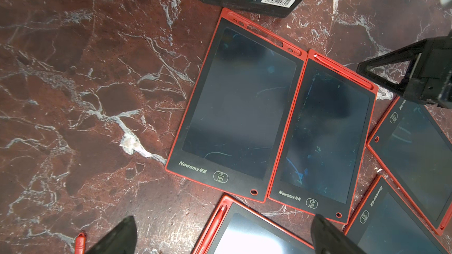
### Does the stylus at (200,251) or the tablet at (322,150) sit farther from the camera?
tablet

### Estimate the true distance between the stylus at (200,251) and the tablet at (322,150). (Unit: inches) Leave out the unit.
8.7

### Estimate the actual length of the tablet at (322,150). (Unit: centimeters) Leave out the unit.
22.5

